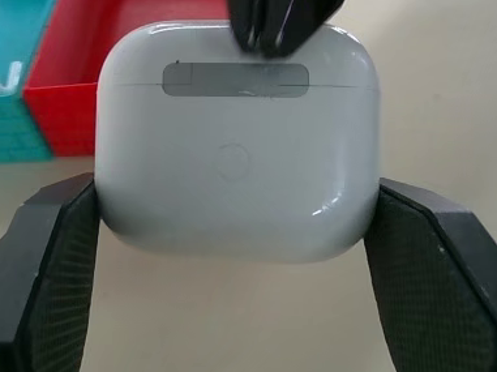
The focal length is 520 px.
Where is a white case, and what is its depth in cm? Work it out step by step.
Pixel: (230, 159)
Edges: (97, 136), (377, 147)
Apparent size = sqrt((377 - 97)**2 + (147 - 136)**2) = 280 px
Real size ~ 5.1 cm
Distance = focal length * real size / apparent size = 520 * 5.1 / 280 = 9.5 cm
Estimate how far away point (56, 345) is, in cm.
6.8
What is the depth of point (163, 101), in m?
0.092
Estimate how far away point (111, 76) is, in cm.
9.5
